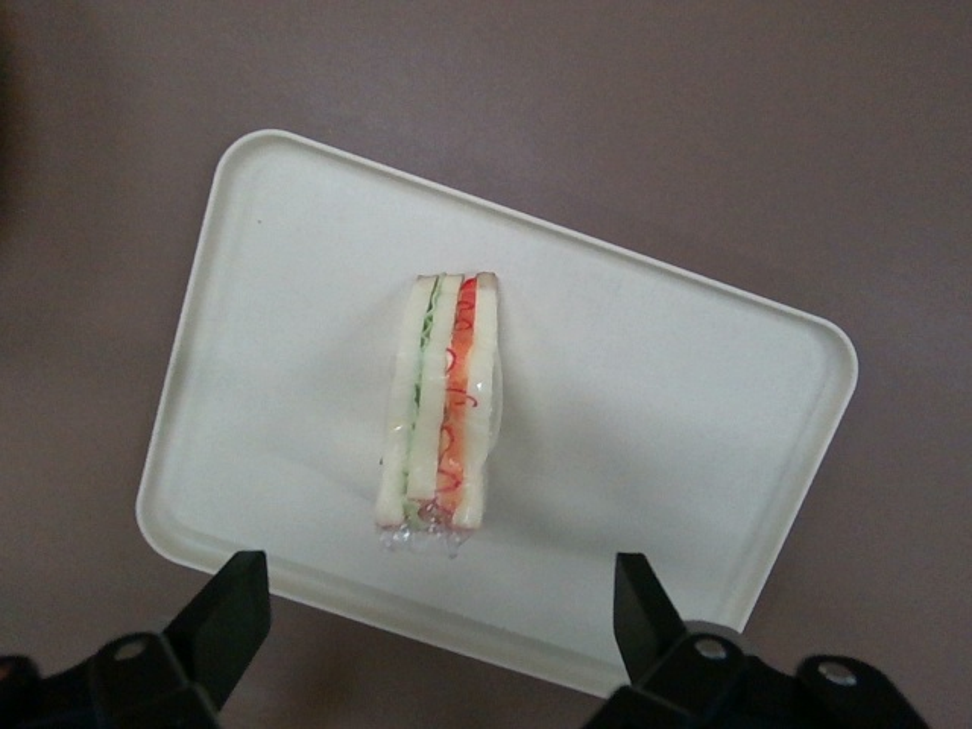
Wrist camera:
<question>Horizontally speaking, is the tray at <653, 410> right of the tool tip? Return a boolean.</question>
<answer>true</answer>
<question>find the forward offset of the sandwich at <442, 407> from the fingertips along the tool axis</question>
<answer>The sandwich at <442, 407>: 12.1 centimetres.</answer>
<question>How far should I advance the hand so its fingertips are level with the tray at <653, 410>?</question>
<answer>The tray at <653, 410>: 18.4 centimetres.</answer>
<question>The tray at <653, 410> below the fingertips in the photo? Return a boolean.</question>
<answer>False.</answer>
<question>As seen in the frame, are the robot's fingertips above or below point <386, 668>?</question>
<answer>In the frame, the robot's fingertips are above point <386, 668>.</answer>
